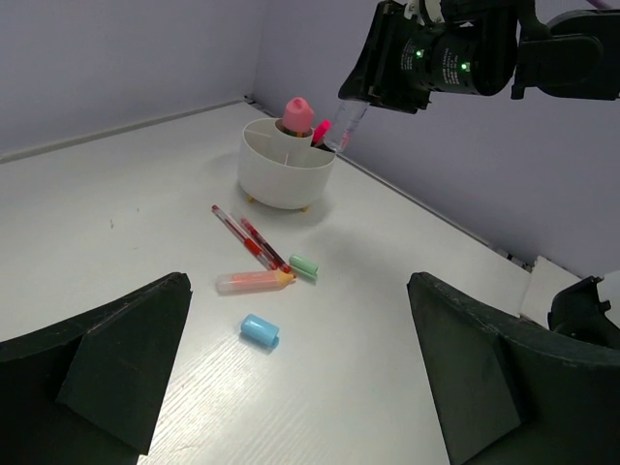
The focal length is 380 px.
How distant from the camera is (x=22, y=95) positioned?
0.534m

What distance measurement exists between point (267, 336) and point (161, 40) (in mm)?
558

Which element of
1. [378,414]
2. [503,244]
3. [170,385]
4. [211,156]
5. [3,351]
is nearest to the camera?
[3,351]

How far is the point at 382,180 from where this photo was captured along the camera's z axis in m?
0.785

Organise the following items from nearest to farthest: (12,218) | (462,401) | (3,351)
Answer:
1. (3,351)
2. (462,401)
3. (12,218)

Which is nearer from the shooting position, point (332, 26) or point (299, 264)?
point (299, 264)

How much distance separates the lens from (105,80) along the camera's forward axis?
0.616m

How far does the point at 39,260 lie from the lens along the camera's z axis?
1.398ft

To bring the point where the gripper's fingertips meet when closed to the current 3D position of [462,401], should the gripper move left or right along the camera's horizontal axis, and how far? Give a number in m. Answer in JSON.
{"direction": "right", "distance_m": 0.046}

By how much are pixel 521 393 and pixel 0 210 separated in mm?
581

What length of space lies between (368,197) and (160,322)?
2.025 ft

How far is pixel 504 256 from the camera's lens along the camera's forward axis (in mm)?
714

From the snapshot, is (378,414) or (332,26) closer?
(378,414)

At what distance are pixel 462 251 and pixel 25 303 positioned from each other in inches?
24.57

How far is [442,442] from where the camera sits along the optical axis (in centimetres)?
39.5

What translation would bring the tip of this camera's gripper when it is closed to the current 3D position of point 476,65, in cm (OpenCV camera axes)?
(14.2, -16.0, 16.4)

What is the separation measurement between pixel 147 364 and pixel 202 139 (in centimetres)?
65.5

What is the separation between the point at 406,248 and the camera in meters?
0.624

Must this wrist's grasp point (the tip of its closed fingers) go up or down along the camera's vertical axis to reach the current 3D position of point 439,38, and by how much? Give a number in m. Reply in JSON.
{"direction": "up", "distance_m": 0.196}

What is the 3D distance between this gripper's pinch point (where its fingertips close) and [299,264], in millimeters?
362

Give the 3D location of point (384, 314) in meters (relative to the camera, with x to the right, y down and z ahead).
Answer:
(0.095, 0.102, 0.506)

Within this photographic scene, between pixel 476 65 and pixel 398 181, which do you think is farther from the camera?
pixel 398 181

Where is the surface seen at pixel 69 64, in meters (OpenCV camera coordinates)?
(-0.363, -0.259, 0.559)

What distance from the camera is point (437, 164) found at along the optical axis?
74.7cm

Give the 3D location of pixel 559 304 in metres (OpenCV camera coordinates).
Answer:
(0.285, 0.077, 0.433)

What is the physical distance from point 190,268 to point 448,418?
16.25 inches

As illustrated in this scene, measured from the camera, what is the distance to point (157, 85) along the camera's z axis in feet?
2.305
